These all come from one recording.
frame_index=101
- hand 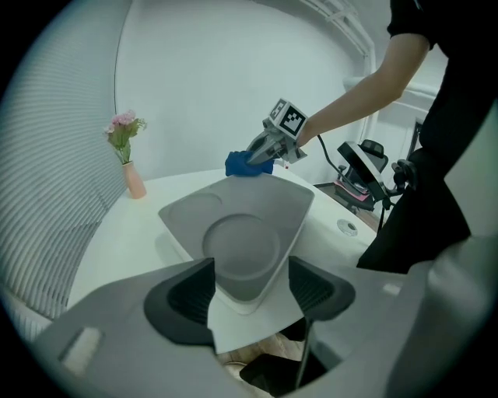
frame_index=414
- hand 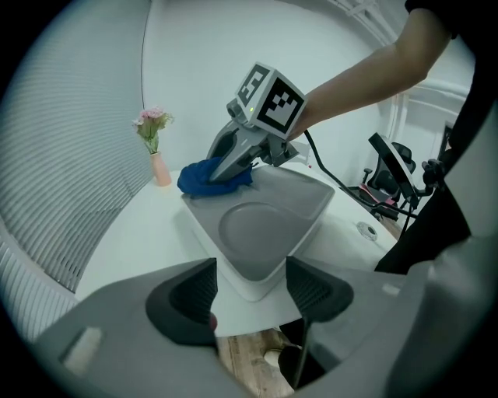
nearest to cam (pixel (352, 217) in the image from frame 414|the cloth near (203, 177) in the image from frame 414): the cloth near (203, 177) in the image from frame 414
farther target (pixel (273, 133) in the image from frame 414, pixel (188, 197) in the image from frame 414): pixel (188, 197) in the image from frame 414
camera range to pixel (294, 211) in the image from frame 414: 0.172 meters
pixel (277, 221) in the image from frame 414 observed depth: 0.156 meters
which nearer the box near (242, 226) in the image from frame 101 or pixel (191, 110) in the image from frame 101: the box near (242, 226) in the image from frame 101
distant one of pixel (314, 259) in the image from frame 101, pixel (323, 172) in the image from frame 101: pixel (323, 172) in the image from frame 101
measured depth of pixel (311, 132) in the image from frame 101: 0.256 meters
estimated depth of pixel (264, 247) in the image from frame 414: 0.124 meters
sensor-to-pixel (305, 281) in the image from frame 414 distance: 0.076 meters
